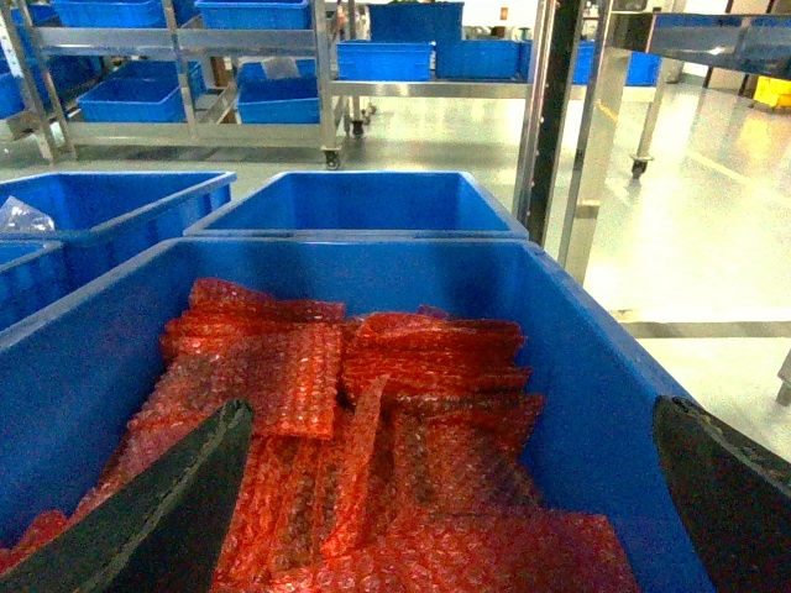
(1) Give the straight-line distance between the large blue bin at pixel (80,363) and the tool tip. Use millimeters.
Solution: about 302 mm
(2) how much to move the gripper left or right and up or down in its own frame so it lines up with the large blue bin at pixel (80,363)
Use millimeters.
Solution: left: 217 mm / down: 118 mm
